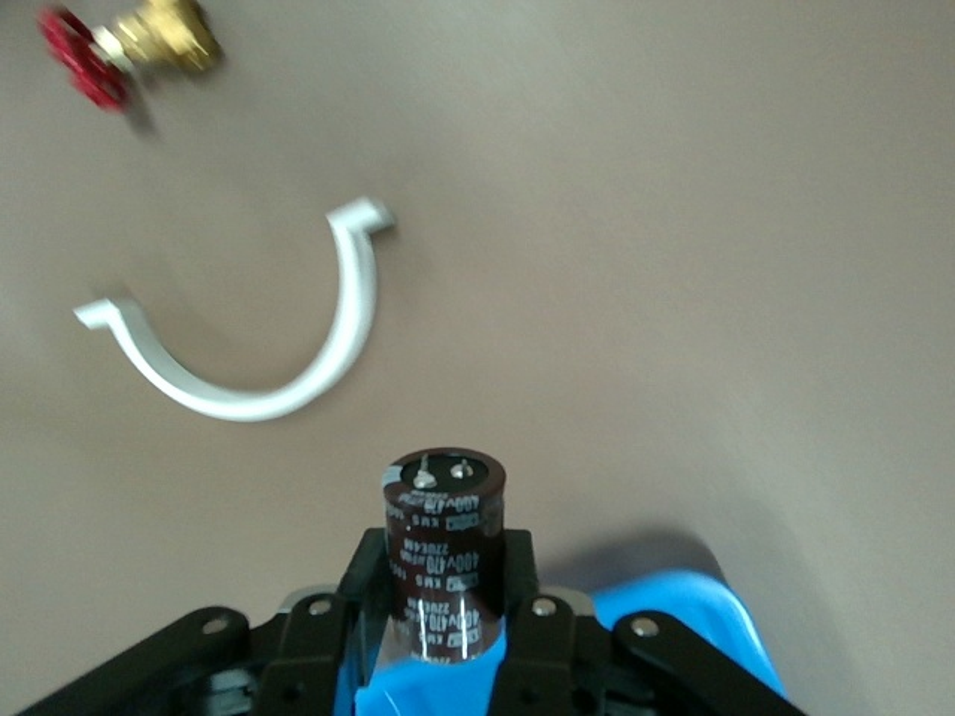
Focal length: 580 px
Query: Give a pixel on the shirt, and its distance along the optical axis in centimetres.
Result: Not in this picture
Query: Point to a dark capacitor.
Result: [445, 551]
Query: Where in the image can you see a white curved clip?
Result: [249, 404]
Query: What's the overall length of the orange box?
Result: Not in the image
